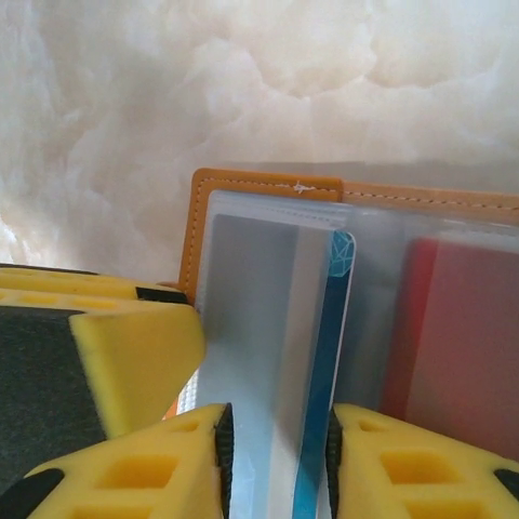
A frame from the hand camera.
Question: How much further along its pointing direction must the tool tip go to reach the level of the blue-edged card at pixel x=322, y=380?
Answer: roughly 0.9 cm

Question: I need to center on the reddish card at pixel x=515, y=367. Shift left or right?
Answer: right

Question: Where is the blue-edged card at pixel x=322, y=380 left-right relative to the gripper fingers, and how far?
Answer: 1.0 cm to the right

